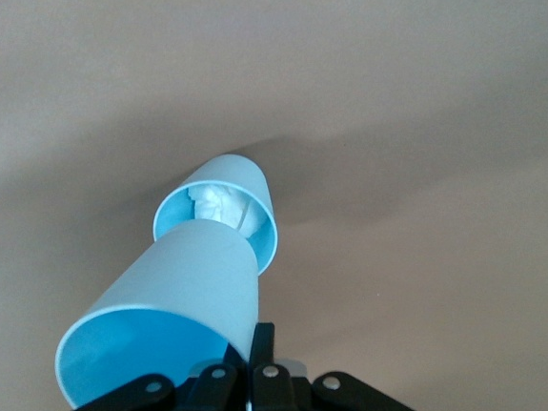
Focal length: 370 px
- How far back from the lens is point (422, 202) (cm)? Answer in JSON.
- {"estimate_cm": 30.8}
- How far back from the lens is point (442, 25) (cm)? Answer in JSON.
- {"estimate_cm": 25.0}
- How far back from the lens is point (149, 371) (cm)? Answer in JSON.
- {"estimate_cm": 17.1}
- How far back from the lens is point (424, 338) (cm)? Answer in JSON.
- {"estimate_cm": 37.4}
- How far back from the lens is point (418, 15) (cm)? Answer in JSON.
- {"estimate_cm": 24.8}
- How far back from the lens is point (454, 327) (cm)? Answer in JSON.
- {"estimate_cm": 36.6}
